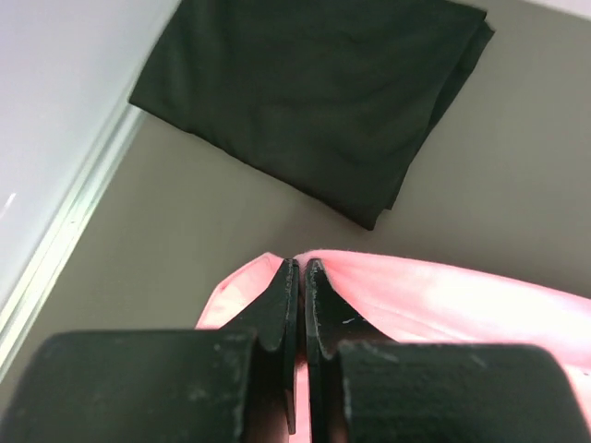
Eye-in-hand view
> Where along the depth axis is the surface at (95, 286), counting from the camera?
About 293 mm.
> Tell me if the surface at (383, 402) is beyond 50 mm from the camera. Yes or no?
no
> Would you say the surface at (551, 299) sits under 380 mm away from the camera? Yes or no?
yes
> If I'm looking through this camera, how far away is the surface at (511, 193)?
Its depth is about 283 mm.
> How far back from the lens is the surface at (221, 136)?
I'd say 298 mm.
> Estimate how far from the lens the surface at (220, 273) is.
Roughly 287 mm from the viewpoint.
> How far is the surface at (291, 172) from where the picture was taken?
285 mm, roughly.
